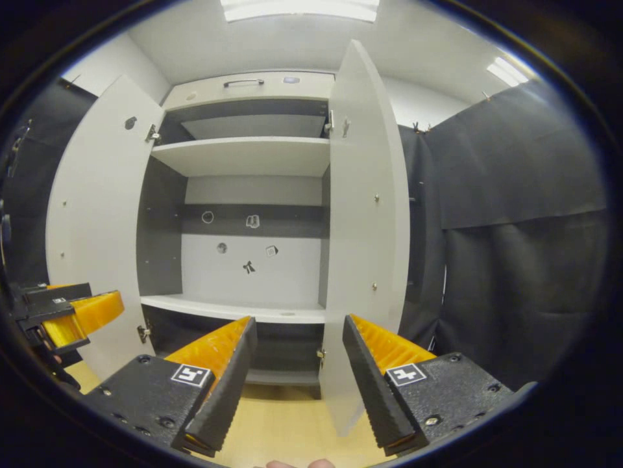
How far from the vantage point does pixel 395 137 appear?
0.577ft

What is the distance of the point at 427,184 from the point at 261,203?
95.3cm

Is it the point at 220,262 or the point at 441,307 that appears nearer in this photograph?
the point at 220,262

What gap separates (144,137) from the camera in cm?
35.8

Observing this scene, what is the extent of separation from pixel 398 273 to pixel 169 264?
26.29 inches

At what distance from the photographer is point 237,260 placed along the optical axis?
671 mm

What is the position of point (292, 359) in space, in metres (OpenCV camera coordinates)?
(-0.051, 0.440, 0.534)

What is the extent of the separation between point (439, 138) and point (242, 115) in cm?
117.7

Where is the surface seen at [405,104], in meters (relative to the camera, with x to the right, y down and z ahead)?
(0.723, -1.088, 1.144)

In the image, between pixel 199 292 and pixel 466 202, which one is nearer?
pixel 199 292

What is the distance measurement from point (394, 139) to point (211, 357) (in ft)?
0.799

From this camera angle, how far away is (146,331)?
1.175 feet

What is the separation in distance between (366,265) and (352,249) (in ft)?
0.193

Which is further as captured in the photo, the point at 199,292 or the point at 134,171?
the point at 199,292

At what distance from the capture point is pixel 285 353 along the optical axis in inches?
21.87

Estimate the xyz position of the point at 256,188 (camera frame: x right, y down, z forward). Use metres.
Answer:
(-0.189, -0.180, 0.693)

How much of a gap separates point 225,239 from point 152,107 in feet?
1.836

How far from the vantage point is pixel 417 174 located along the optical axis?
3.485ft

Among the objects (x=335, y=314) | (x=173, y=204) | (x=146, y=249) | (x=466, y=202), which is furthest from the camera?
(x=466, y=202)

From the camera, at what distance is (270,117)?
53.7cm

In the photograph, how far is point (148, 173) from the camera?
420 mm

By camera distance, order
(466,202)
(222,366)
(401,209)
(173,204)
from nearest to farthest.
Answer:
(222,366), (401,209), (173,204), (466,202)

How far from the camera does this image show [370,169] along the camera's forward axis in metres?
0.226
